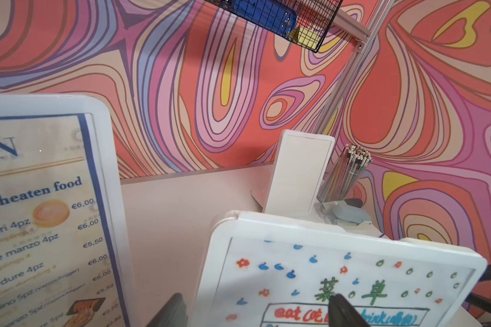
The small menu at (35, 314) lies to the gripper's left.
